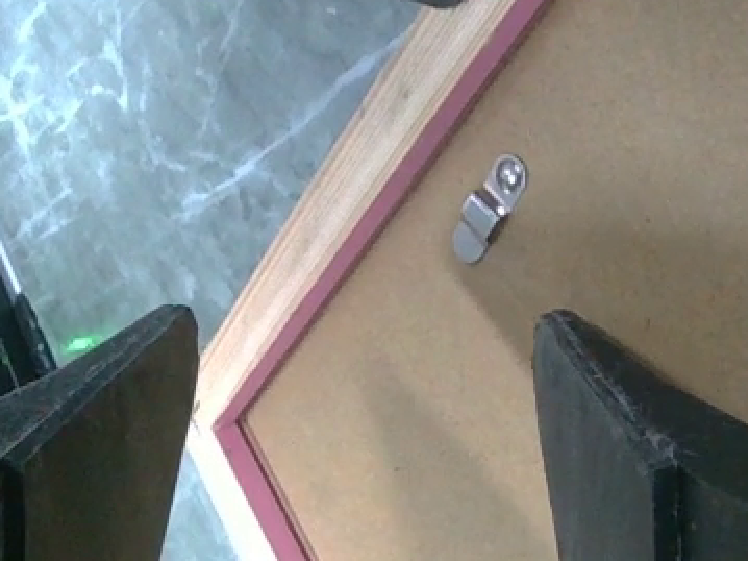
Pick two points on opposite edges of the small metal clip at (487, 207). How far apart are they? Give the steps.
Actual size ≈ 2.2 cm
Opposite edges: (458, 256), (517, 157)
Apparent size = √((517 - 458)² + (256 - 157)²) = 115 px
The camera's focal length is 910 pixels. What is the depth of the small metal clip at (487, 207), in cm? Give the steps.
Distance from the camera = focal length · actual size / apparent size = 910 · 2.2 / 115 = 17.4 cm
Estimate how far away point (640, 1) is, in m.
0.14
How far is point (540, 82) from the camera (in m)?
0.15
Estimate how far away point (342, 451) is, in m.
0.20
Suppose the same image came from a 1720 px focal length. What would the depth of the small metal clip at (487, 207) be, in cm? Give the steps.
Distance from the camera = focal length · actual size / apparent size = 1720 · 2.2 / 115 = 32.9 cm
